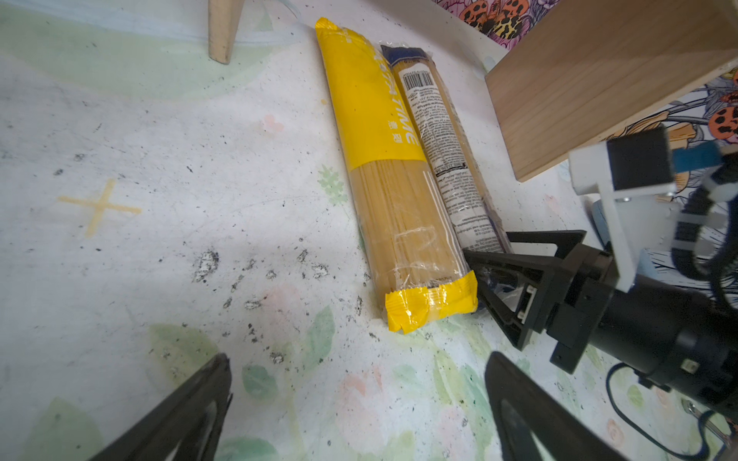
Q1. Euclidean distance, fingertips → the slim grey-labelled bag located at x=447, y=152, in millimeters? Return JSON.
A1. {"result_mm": 228}

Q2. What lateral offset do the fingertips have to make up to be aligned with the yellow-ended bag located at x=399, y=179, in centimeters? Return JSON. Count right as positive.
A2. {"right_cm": 3.5}

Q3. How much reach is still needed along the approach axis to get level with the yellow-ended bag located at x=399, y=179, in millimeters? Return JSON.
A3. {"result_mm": 144}

